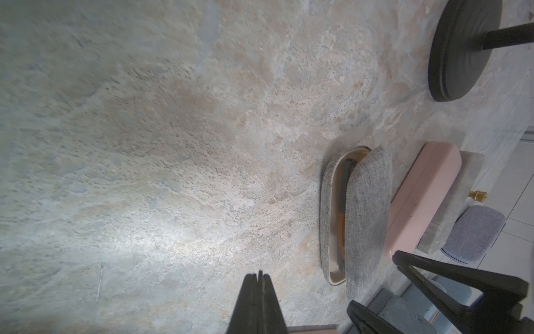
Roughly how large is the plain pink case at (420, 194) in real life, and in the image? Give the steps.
Actual size ≈ 15.6 cm
Edges: (386, 254), (450, 143)
Size in pixels = √((450 - 386)² + (254 - 143)²) = 128 px
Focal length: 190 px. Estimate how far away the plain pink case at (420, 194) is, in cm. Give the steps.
Depth = focal length · actual size / size in pixels = 190 · 15.6 / 128 = 23.2 cm
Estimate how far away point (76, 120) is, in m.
0.091
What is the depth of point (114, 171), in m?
0.104
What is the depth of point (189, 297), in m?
0.151
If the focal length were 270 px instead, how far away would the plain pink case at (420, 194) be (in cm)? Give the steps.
Depth = focal length · actual size / size in pixels = 270 · 15.6 / 128 = 32.9 cm
